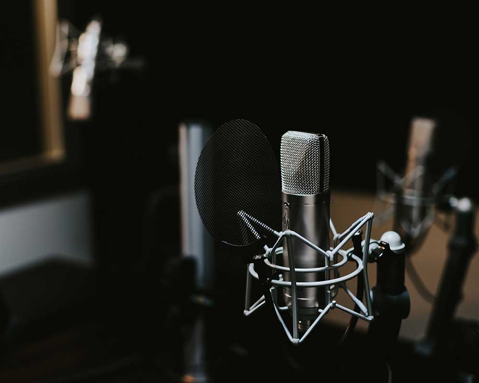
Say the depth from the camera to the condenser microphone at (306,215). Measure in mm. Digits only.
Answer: 874
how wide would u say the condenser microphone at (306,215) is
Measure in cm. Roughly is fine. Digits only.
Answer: 4
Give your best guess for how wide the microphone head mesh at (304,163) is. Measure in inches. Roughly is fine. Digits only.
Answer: 2
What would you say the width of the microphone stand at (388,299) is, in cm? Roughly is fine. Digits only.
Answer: 4
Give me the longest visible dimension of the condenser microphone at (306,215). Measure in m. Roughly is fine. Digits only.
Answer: 0.19
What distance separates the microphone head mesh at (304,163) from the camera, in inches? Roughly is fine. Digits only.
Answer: 34
